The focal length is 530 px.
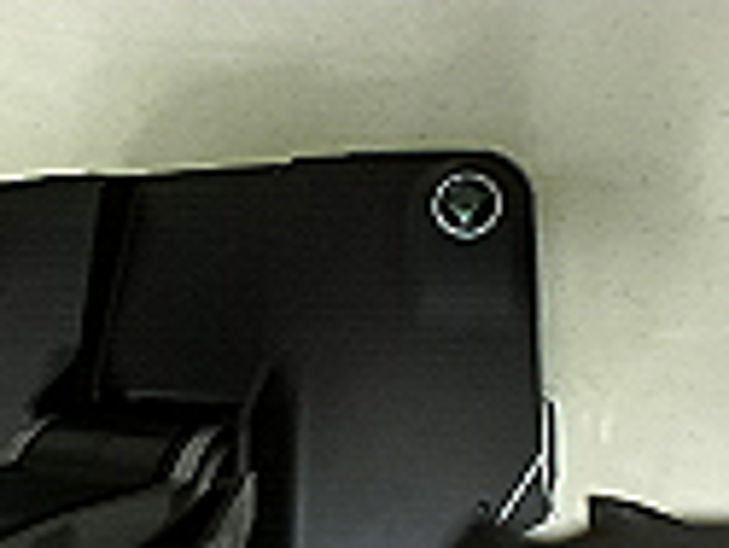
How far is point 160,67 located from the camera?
2.741 ft

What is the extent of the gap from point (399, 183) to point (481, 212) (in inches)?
2.81

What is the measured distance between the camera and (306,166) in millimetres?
467

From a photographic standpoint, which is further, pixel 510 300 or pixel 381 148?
pixel 381 148

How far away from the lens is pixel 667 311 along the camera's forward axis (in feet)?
2.184

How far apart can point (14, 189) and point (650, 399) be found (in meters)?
0.768

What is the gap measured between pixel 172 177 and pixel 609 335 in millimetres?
554

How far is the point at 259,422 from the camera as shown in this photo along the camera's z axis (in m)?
0.428

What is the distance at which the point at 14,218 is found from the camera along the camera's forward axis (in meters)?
0.533

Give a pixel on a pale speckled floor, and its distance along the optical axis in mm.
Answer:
[673, 125], 687 mm

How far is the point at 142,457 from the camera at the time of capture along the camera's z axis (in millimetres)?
365

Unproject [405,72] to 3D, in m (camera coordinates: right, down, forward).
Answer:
(0.058, -0.289, 0.759)

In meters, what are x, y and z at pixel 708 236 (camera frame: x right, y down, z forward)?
(0.421, -0.047, 0.668)

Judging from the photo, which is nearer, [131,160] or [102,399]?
[102,399]

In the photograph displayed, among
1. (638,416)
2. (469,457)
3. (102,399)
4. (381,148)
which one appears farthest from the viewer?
(381,148)

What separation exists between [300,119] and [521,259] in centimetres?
47.7

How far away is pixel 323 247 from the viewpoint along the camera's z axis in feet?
1.469

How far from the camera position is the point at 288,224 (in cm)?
46.1
